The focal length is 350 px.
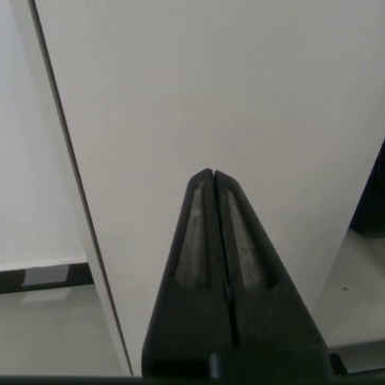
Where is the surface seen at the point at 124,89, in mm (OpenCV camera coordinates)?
(-45, -68, 229)

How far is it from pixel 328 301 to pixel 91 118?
1.665ft

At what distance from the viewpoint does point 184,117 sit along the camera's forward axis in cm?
25.0

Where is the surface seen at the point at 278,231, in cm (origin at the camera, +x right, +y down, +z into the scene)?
(8.6, 3.9, 34.9)

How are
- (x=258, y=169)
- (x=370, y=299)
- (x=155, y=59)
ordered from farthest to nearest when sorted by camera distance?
(x=370, y=299), (x=258, y=169), (x=155, y=59)

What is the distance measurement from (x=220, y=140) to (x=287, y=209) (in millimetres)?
107

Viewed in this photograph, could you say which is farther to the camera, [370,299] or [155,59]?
[370,299]

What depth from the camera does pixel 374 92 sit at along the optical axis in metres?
0.262

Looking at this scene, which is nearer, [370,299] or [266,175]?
[266,175]

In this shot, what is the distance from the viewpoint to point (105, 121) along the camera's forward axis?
241 mm

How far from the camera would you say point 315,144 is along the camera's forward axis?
285 millimetres

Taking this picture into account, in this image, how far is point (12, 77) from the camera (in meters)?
0.455

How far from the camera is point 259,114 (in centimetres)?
25.9

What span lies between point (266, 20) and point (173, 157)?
11.4 cm

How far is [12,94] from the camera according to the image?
0.470 metres

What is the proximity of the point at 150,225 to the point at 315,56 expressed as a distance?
19.0 cm

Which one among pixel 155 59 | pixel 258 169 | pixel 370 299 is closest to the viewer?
pixel 155 59

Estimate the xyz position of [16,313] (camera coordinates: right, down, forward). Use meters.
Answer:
(-0.355, 0.245, 0.688)

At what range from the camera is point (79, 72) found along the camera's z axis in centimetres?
21.6

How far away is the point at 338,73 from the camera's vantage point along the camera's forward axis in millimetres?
248

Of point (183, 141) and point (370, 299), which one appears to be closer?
point (183, 141)

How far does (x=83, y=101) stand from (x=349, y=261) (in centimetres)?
57.2

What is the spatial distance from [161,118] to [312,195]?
162 mm
